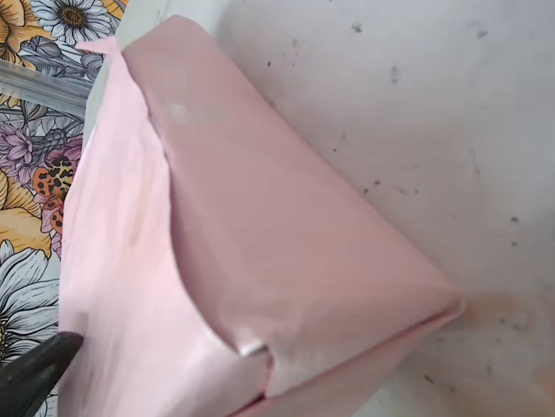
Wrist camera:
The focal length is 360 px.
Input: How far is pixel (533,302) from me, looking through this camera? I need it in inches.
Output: 3.7
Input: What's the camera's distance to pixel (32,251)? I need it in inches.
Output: 24.5
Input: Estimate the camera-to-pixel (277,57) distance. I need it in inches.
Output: 7.7
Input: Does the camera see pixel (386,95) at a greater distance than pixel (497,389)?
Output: yep
